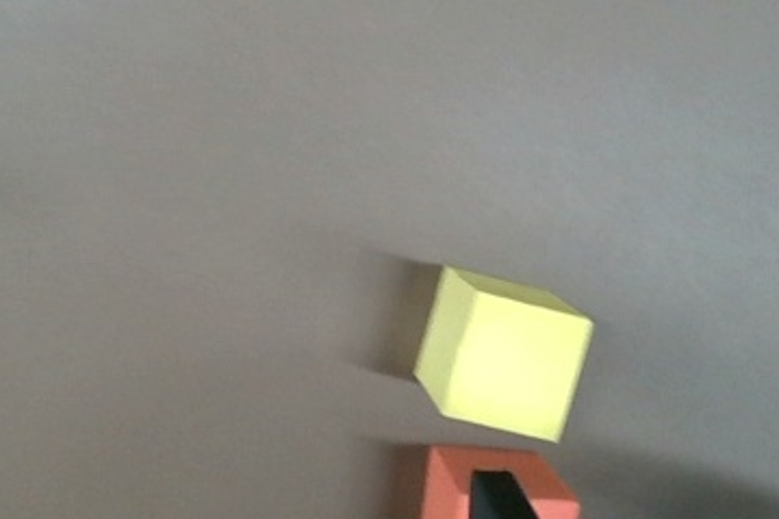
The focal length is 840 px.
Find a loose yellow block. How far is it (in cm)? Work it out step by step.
Location: (504, 352)
Opposite edges: (421, 334), (578, 377)
Apparent span = √((578 − 421)² + (377 − 334)²) = 163 px
True span ≈ 8.5 cm
Depth = focal length × true span / apparent span = 840 × 8.5 / 163 = 43.8 cm
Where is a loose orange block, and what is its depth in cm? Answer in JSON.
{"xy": [450, 504], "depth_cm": 42.4}
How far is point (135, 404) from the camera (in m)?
0.458
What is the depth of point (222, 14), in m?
0.434
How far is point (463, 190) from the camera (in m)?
0.454
